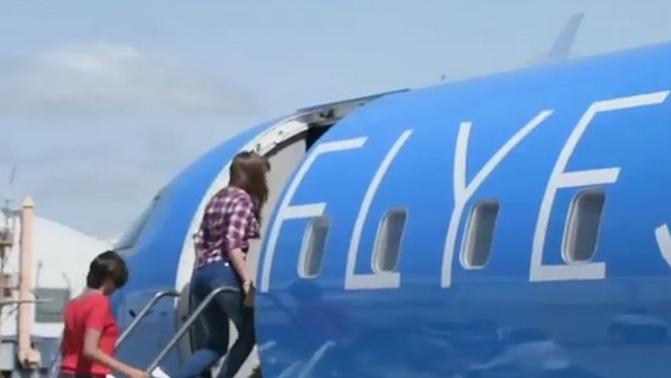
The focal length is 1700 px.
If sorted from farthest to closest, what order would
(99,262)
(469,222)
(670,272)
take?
(99,262) > (469,222) > (670,272)

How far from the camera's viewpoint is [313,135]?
13.0 m

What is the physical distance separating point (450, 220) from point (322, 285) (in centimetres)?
133

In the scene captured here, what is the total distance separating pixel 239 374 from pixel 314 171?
1.52 metres

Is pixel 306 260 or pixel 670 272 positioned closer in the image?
pixel 670 272

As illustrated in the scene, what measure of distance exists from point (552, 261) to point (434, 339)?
3.50 feet

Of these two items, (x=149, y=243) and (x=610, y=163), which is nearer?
(x=610, y=163)

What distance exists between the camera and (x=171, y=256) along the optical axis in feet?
42.0

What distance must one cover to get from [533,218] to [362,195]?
6.25 feet

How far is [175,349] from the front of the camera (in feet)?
40.7

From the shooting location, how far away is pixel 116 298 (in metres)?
13.4

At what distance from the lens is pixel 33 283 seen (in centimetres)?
7424

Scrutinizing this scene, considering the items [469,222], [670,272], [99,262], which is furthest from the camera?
[99,262]

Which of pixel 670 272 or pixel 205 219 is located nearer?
pixel 670 272

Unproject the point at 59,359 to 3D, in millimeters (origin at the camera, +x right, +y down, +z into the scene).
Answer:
(-2024, 1251, 12620)

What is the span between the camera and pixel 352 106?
1255cm

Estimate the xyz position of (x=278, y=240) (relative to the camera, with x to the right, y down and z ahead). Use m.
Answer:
(-0.38, 0.35, 11.53)

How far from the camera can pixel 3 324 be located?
225 ft

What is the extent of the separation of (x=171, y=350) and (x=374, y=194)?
192 centimetres

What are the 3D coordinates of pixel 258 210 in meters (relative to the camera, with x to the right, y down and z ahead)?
(-0.52, 0.15, 11.56)

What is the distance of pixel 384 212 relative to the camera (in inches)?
419

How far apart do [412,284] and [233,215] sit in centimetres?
167

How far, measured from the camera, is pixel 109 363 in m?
11.1
